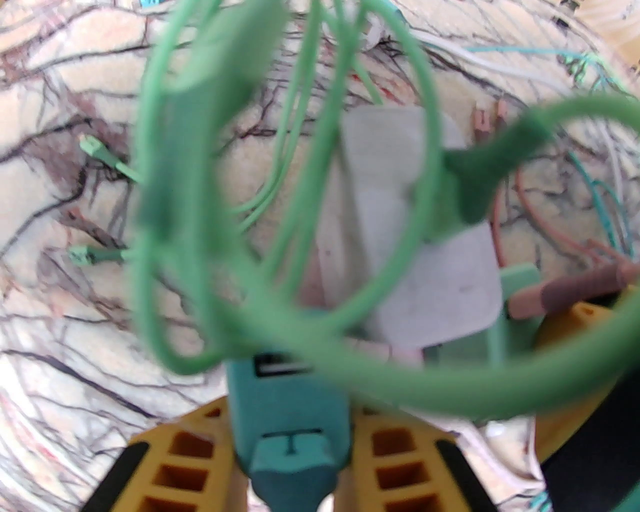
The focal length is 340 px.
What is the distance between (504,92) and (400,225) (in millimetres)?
185

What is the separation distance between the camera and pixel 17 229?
150mm

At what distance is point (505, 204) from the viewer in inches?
6.12

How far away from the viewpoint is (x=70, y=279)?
0.147 m

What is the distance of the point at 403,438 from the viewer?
2.58 inches

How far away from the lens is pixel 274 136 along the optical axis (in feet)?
0.518

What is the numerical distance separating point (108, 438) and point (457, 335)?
177 mm

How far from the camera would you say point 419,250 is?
0.213 ft

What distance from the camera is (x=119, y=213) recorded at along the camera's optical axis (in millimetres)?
152

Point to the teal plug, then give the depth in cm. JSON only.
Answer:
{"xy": [287, 395], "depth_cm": 6.3}

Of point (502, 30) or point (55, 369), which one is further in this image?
point (502, 30)

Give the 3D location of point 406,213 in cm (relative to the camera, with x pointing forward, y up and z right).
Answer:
(6.5, 0.7, 2.3)

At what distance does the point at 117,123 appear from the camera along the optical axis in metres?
0.158

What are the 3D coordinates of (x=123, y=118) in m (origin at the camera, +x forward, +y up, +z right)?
(0.159, 0.072, -0.095)

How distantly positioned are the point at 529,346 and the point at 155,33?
24.6 centimetres

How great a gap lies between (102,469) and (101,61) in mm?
254

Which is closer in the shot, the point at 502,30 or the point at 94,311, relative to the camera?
the point at 94,311

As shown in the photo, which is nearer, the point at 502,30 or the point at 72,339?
the point at 72,339
